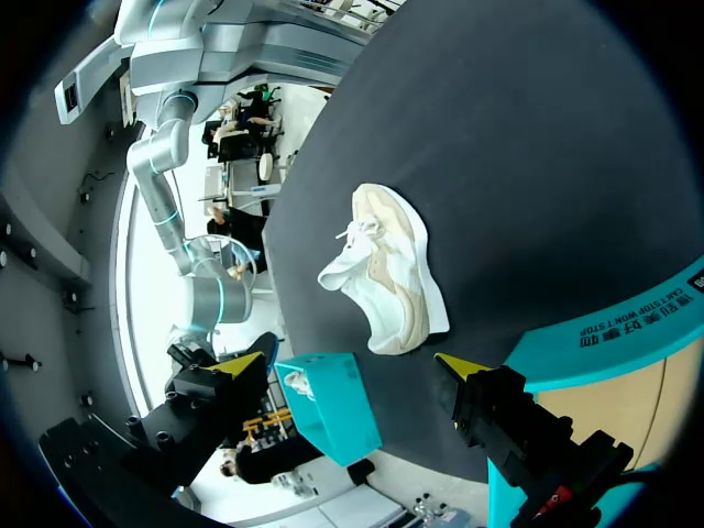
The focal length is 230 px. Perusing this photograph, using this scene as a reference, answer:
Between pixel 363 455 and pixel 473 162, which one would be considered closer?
pixel 473 162

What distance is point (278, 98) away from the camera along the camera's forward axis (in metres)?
3.14

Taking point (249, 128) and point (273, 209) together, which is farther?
point (249, 128)

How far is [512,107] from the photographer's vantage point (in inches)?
7.39

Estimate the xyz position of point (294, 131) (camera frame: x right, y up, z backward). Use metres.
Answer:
(-0.741, 1.837, -2.640)

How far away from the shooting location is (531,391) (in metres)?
0.11

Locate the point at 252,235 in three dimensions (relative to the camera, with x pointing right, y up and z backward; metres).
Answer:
(-1.028, 0.356, -2.288)

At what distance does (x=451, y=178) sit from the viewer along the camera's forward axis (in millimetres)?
295

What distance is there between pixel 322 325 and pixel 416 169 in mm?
534

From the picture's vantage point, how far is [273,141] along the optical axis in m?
3.19

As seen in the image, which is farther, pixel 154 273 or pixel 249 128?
pixel 249 128

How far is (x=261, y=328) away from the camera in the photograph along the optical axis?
10.025 feet

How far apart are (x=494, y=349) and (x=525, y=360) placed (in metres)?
0.12

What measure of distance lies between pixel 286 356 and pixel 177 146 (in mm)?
3171

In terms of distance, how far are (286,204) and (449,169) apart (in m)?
0.69

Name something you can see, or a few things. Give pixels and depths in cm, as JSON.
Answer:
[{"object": "teal box", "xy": [330, 418], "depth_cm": 48.0}, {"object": "shoe", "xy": [391, 275], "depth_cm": 30.4}]

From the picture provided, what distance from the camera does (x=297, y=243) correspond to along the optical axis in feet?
2.62

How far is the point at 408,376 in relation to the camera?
41.8 centimetres
